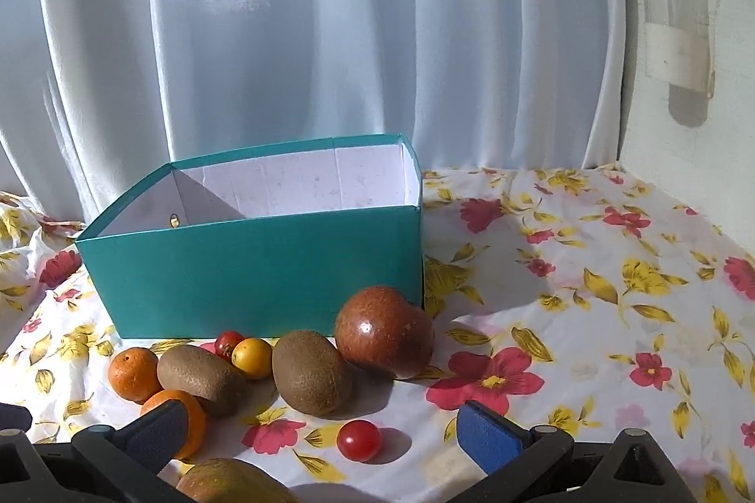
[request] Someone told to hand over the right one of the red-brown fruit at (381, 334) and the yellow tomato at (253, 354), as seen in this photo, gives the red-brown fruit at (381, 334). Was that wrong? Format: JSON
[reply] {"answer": "no"}
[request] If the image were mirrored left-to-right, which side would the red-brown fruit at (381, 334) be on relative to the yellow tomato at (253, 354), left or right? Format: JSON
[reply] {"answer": "left"}
